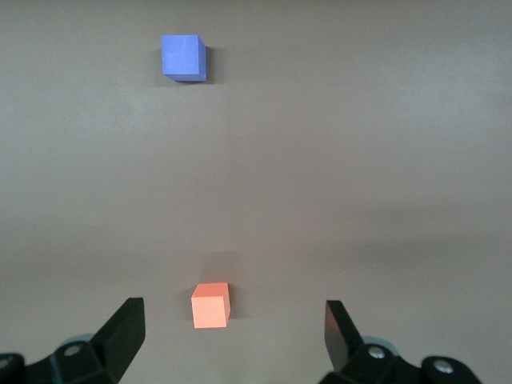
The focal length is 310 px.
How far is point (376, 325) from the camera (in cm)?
63.1
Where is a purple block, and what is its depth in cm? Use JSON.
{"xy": [183, 58], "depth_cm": 50.2}
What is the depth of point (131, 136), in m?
0.581
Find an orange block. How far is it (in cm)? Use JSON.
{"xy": [212, 306], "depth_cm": 57.1}
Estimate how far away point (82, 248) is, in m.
0.620
